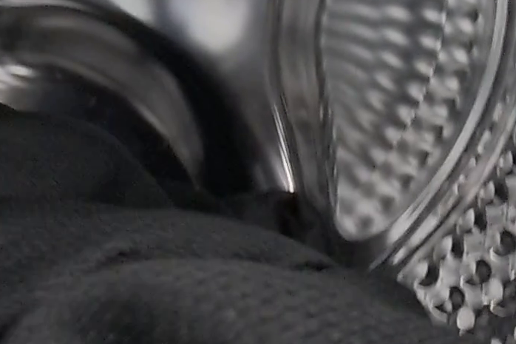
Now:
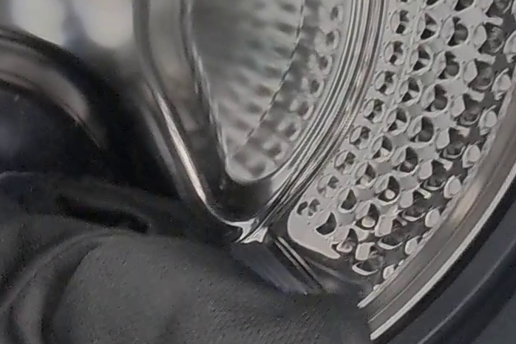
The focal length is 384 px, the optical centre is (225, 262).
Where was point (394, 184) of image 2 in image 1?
out of view
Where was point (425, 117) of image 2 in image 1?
out of view
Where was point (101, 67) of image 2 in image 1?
[207, 65]
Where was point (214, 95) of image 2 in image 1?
[333, 123]
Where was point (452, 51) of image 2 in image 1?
out of view
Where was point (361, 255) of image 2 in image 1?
out of view
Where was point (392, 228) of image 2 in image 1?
out of view
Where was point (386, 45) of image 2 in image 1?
out of view
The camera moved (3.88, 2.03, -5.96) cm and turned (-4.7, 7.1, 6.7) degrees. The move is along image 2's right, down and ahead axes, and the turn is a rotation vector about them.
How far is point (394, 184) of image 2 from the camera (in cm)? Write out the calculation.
Same point in image 1: out of view, so can't triangulate
Depth ≈ 28.9 cm
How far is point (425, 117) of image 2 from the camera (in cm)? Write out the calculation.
Same point in image 1: out of view, so can't triangulate
Depth ≈ 26.8 cm
